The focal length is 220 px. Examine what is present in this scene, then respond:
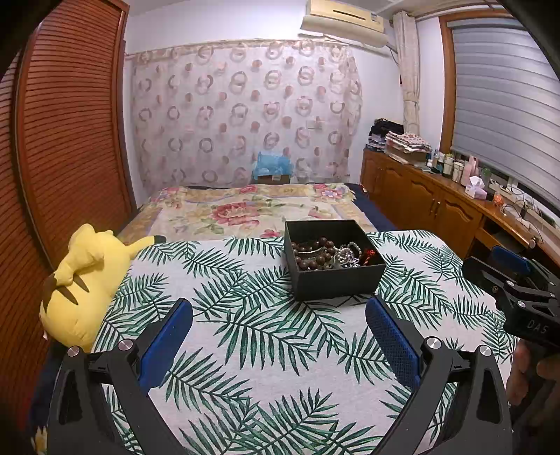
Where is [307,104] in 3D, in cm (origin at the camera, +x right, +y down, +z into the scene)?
(27.1, -130.1, 180.1)

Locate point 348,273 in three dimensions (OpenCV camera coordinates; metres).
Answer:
(0.090, 0.047, 0.271)

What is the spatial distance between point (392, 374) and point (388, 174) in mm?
1937

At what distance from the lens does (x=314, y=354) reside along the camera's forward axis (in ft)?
0.73

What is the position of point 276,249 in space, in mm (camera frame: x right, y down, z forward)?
(-6, 21, 393)

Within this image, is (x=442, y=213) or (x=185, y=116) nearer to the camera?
(x=442, y=213)

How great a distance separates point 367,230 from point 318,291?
86.0cm

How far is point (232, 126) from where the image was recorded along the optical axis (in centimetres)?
182.9

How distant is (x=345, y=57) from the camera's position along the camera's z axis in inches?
60.24

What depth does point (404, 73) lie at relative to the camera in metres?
1.42

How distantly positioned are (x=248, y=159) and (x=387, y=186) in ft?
4.50

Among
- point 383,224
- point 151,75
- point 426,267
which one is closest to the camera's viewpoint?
point 426,267

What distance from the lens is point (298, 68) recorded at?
5.214 ft

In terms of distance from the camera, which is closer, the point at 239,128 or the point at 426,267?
the point at 426,267

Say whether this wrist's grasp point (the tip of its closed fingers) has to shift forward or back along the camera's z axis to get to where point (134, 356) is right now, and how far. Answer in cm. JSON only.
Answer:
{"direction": "back", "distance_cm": 7.3}

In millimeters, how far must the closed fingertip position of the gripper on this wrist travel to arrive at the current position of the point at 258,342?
142

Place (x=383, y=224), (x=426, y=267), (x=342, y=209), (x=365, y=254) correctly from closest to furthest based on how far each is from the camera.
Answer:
1. (x=365, y=254)
2. (x=426, y=267)
3. (x=383, y=224)
4. (x=342, y=209)

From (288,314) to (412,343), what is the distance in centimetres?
22.1

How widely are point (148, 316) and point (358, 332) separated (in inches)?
11.35

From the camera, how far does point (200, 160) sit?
6.367ft

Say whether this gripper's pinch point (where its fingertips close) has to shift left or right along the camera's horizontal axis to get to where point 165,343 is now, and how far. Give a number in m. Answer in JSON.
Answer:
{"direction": "left", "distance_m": 0.049}

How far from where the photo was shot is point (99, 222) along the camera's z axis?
2.623ft

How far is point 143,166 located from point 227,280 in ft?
7.22

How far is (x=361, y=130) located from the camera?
1.99 meters

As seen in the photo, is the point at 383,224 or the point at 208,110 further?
the point at 208,110

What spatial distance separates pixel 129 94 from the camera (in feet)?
4.59

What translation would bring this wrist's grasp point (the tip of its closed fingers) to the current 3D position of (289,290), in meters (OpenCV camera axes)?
(0.015, 0.042, 0.181)
